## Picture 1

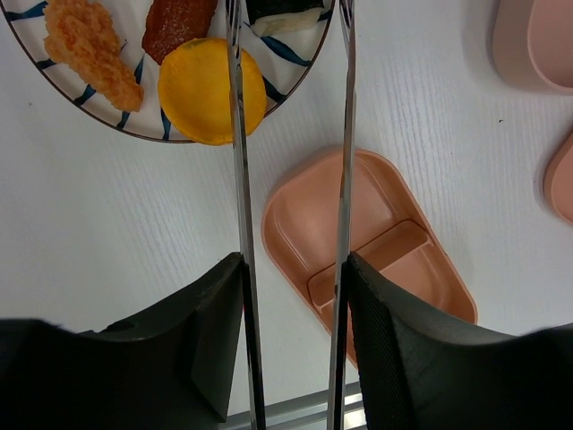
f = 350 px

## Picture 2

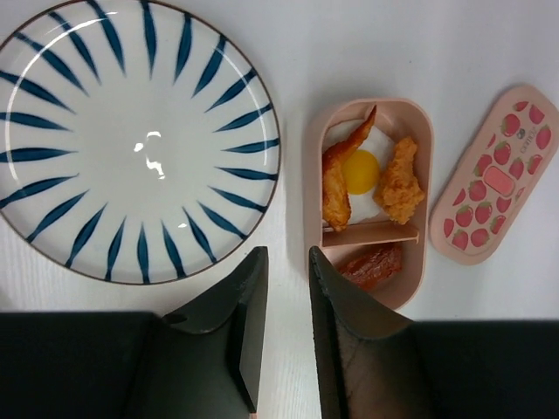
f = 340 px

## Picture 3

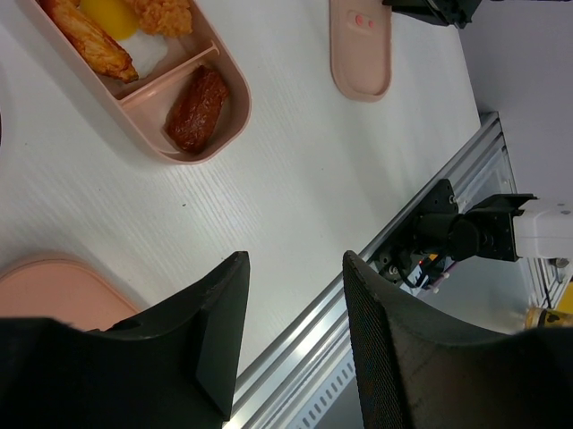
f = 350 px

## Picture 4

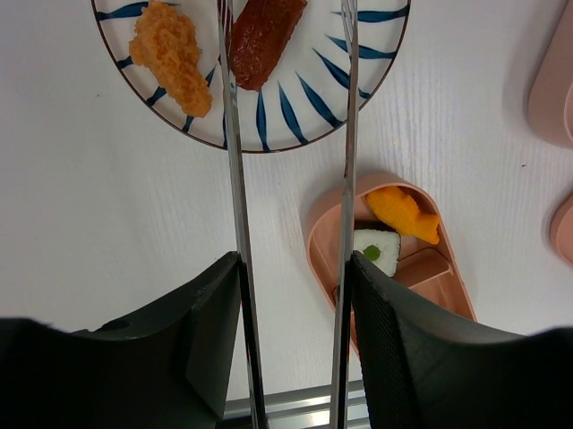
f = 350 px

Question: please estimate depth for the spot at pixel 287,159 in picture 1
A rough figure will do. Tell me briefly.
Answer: 0.26 meters, roughly.

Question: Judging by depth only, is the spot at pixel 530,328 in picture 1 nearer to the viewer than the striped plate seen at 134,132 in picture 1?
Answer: No.

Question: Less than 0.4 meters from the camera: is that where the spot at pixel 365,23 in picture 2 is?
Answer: Yes.

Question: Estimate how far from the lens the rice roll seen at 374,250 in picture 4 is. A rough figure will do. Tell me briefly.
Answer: 0.28 meters, roughly.

